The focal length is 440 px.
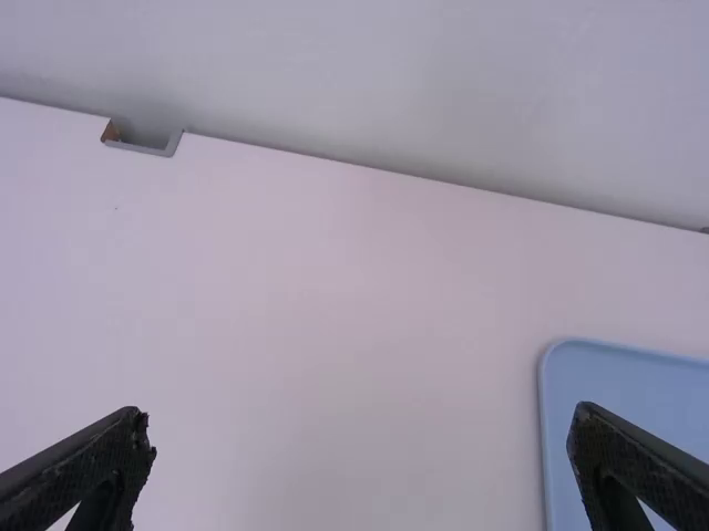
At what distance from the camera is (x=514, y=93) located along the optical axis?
0.346 meters

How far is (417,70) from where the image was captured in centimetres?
33.9

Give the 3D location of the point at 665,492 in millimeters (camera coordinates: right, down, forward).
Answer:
(47, 34, 66)

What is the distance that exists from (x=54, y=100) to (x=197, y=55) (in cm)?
16.9

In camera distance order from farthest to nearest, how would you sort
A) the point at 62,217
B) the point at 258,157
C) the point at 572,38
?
the point at 258,157 → the point at 62,217 → the point at 572,38

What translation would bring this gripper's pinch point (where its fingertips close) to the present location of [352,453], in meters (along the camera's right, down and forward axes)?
(-0.003, 0.090, 0.201)

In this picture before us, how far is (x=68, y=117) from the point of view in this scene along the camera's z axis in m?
0.385

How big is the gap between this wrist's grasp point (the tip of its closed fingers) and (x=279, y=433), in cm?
22.0

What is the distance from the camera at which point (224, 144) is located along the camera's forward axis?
1.302 ft

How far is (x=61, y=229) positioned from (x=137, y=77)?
14.9 cm

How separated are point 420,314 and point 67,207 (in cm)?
29.6

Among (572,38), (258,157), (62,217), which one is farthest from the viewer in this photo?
(258,157)

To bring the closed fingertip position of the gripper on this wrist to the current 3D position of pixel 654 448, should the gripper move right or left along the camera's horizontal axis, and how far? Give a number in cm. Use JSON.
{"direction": "right", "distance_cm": 4.8}

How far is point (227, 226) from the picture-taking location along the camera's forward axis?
35.9 centimetres

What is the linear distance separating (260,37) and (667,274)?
415mm

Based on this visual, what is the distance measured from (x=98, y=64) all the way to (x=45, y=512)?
16.23 inches

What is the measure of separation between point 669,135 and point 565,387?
0.750ft

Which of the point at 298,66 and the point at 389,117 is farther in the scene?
the point at 389,117

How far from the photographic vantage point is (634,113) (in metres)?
0.346

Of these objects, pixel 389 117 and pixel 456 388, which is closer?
pixel 456 388

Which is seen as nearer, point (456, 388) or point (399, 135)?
point (456, 388)

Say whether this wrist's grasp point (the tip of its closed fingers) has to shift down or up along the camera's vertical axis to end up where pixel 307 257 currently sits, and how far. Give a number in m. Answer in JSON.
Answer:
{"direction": "up", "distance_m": 0.046}

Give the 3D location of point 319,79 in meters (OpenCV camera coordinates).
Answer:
(-0.030, -0.158, 0.357)

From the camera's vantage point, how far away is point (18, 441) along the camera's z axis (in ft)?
0.885

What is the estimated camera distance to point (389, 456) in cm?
29.8

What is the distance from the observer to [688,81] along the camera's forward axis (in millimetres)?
316

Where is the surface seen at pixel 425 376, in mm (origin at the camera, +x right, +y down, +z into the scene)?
(53, 80, 327)
